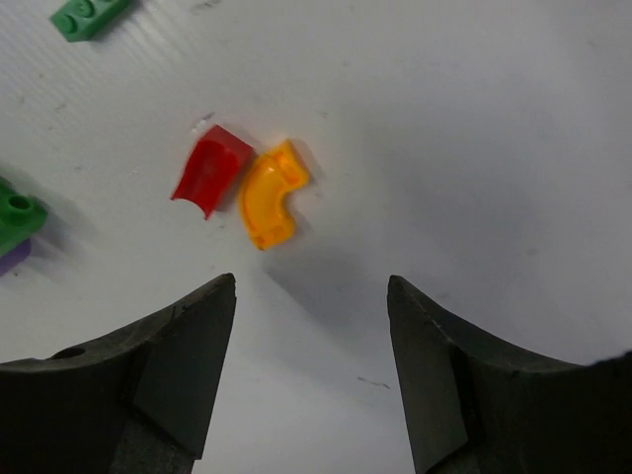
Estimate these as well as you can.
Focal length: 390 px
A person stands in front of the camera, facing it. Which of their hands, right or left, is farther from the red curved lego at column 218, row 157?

left

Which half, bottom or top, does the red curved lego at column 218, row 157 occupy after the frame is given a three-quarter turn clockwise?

bottom

